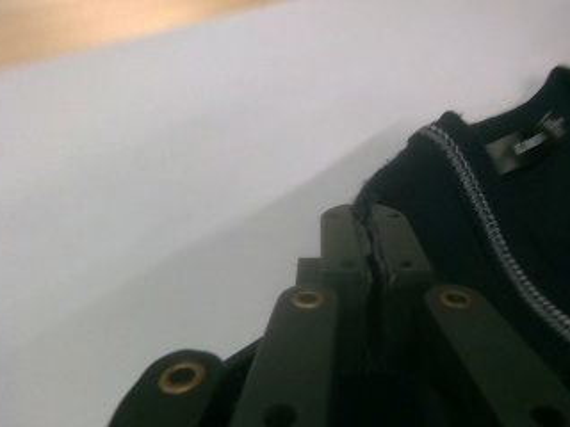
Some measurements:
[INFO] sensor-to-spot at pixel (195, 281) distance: 0.15 metres
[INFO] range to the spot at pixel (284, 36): 0.23 metres
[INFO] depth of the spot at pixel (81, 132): 0.18 metres
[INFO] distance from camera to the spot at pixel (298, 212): 0.17 metres
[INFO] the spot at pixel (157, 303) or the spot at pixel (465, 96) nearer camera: The spot at pixel (157, 303)
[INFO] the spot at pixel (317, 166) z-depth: 0.18 metres
